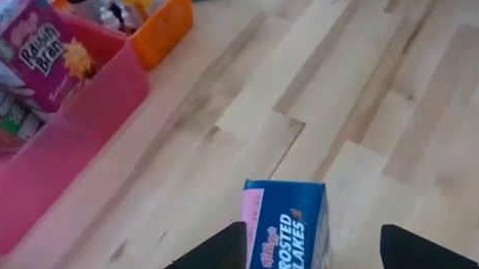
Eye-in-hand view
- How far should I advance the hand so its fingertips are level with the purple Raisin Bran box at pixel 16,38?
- about 20.8 centimeters
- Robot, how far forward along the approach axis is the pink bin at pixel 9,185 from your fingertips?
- about 16.8 centimeters
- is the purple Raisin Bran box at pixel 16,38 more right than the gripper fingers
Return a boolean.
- false
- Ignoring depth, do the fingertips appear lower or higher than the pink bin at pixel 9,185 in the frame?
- lower
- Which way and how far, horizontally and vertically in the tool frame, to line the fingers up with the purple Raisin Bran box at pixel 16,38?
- 24.0 centimeters left, 7.3 centimeters up
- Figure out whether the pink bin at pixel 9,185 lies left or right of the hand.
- left
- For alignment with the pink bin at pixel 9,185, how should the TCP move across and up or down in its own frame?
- 24.9 centimeters left, 4.7 centimeters down
